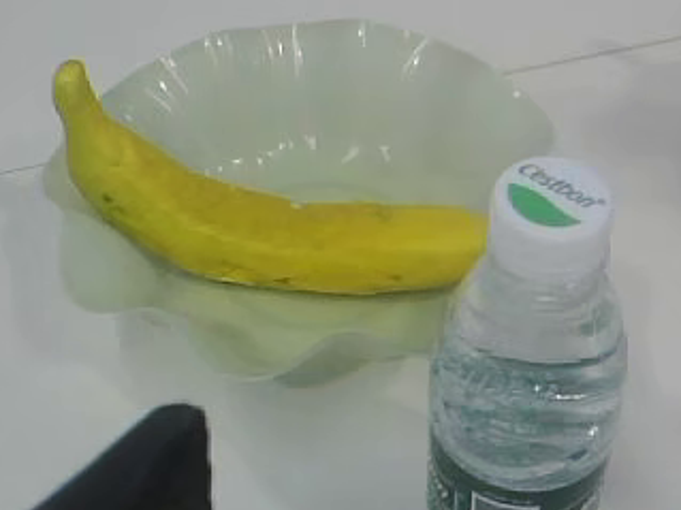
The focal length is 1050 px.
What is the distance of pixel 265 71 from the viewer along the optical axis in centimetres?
52.9

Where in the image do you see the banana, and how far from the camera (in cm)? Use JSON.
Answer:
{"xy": [270, 225], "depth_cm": 46.5}

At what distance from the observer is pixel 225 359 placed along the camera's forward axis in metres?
0.433

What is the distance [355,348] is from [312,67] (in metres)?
0.166

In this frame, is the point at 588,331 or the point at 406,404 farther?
the point at 406,404

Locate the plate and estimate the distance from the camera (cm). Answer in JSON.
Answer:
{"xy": [419, 75], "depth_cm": 51.9}

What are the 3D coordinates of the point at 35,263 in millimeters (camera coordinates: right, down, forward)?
(-138, 3, 504)

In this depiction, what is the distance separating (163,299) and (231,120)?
108mm

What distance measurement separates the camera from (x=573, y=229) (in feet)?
0.829

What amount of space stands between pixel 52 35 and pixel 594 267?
1.479ft

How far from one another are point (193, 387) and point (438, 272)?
0.370 feet

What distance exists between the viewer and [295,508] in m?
0.408

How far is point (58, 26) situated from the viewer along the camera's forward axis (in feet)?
2.082

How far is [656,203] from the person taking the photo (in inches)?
20.20

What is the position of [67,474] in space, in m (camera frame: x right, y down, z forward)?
(-0.103, 0.084, 0.425)

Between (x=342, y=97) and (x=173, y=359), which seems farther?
(x=342, y=97)

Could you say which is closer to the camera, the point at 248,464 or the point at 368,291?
the point at 248,464

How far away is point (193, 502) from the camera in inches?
4.55

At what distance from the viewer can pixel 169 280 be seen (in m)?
0.481
